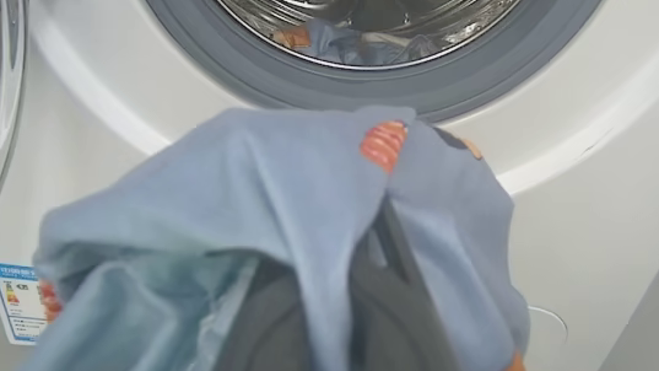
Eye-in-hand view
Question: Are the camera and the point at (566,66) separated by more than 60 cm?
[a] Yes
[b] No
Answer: b

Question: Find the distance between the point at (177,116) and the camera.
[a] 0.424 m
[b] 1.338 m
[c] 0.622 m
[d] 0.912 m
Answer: a

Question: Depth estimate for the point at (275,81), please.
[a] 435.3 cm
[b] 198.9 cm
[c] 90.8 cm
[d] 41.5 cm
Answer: d

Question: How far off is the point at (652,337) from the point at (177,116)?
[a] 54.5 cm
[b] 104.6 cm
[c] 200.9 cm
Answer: a

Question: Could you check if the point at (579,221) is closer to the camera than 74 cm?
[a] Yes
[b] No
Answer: a

